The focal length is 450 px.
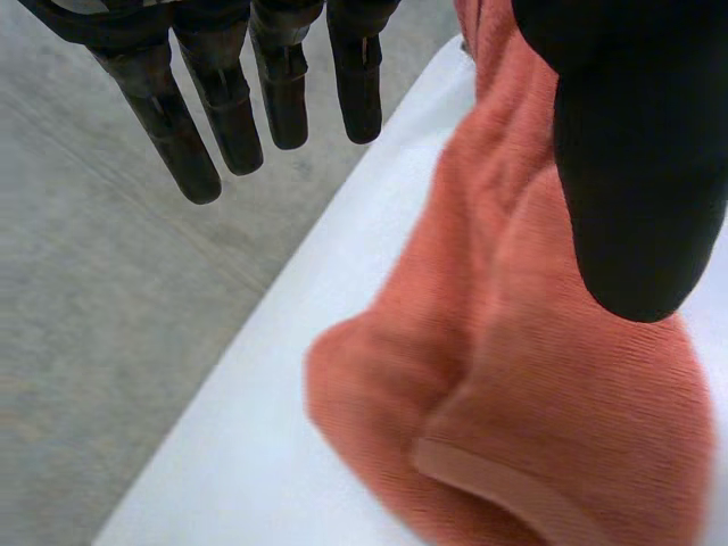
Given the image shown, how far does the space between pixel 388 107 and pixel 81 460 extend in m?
0.760

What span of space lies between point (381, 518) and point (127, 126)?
0.612m

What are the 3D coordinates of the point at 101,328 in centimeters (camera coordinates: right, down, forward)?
(-34.9, 6.8, 58.8)

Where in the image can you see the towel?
[546,377]

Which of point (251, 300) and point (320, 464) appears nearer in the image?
point (320, 464)

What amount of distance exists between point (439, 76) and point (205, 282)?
52.9 cm

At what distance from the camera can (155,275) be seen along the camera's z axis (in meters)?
0.627

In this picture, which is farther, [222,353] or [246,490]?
[222,353]

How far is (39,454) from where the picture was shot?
1.786ft

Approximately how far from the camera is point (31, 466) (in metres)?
0.539

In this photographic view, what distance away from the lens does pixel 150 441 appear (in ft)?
2.003

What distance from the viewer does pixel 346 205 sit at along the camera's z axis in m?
0.696

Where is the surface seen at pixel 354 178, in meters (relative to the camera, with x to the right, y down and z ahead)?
(-0.019, -0.171, 0.775)

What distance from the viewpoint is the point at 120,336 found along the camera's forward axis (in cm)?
59.9

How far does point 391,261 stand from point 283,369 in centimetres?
16.0

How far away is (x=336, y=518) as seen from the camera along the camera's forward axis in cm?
27.0

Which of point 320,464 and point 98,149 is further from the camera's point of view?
point 98,149

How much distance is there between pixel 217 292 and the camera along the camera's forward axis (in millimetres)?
672
